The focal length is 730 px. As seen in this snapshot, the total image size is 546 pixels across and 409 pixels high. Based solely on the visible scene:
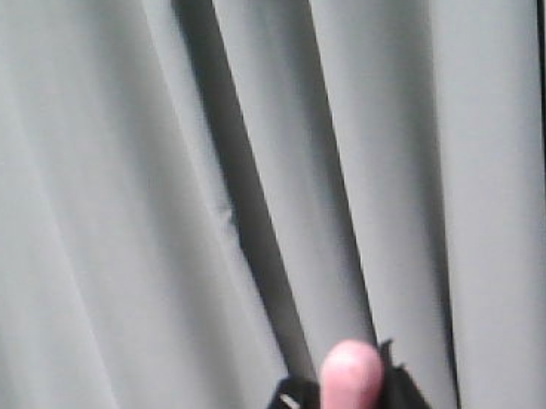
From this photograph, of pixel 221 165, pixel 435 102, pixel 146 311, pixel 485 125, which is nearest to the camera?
pixel 485 125

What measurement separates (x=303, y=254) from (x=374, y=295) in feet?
0.21

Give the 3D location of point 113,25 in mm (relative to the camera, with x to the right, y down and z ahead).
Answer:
(-121, -137, 581)

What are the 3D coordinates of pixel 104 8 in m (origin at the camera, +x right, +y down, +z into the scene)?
(-0.127, -0.149, 0.577)

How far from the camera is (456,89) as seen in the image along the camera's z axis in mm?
489

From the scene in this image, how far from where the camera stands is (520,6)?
0.46 metres

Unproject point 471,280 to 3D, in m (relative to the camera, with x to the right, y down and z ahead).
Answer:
(0.146, 0.056, 0.529)

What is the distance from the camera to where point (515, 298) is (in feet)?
1.70

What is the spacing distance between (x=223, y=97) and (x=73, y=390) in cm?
34.2

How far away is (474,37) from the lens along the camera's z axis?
47.2 cm

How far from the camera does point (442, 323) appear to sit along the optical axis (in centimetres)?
56.2

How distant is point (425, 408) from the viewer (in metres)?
0.10

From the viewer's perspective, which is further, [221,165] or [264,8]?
[221,165]

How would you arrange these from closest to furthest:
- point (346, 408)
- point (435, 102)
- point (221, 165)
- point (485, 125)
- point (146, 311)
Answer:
point (346, 408), point (485, 125), point (435, 102), point (221, 165), point (146, 311)

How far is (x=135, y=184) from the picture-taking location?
0.61 meters

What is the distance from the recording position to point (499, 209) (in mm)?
502

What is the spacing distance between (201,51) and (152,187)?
12.5 cm

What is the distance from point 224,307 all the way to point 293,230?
4.81 inches

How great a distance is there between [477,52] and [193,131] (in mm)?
214

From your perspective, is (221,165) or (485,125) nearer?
(485,125)

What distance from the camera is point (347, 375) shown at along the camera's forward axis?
98mm

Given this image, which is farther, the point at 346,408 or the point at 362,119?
the point at 362,119

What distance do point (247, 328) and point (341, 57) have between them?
0.843ft
